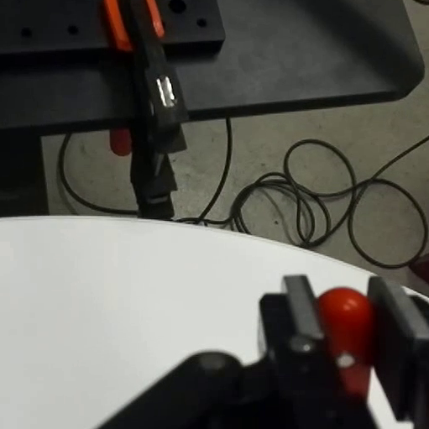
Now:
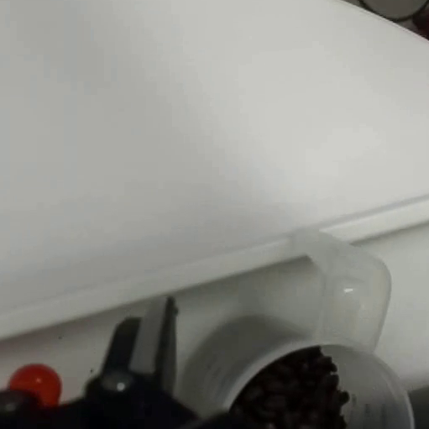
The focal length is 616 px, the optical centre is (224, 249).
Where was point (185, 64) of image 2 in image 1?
[197, 309]
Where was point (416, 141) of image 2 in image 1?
hidden
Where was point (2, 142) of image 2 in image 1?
[29, 380]
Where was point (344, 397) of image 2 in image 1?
out of view
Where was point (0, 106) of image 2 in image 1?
[31, 348]
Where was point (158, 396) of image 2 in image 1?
on the gripper
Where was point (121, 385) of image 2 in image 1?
on the gripper
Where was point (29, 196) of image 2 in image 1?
out of view
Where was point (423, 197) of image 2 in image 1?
out of view
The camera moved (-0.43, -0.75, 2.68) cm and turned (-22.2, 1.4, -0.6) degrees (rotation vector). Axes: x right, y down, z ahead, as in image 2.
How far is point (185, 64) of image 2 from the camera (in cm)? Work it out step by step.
In image 1: (197, 309)
Lens distortion: small
With the camera's turn undone = (197, 309) rotated by (22.2, -1.4, 0.6) degrees = (181, 64)
Shift in x = 181 - 185 = -4 px, too small to triangulate
Depth ≈ 29.7 cm
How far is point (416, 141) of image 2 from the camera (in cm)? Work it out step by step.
In image 1: hidden, so can't triangulate
Depth ≈ 33.0 cm
